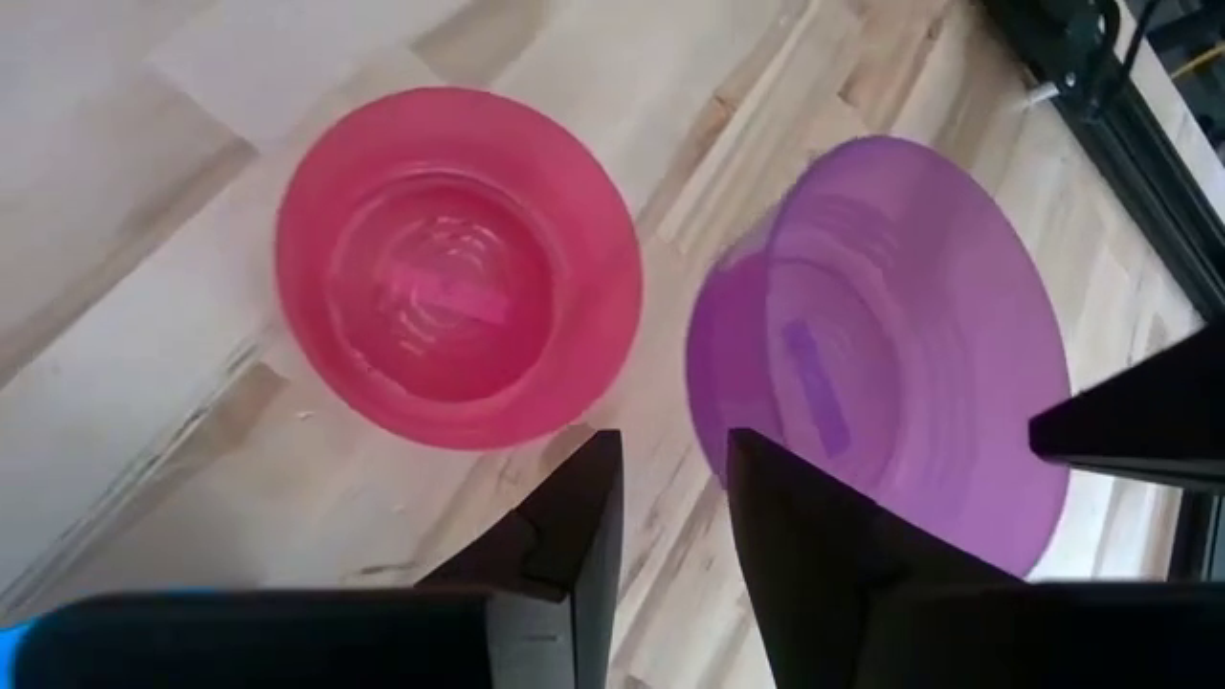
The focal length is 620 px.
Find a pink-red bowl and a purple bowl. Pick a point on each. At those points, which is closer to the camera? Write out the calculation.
Pink-red bowl: pixel (456, 289), depth ≈ 23.8 cm
Purple bowl: pixel (900, 345), depth ≈ 19.9 cm
Comparison: 19.9 < 23.8
Closer to the camera: purple bowl
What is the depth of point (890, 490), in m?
0.190
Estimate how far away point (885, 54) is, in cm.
38.5
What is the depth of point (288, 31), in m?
0.222
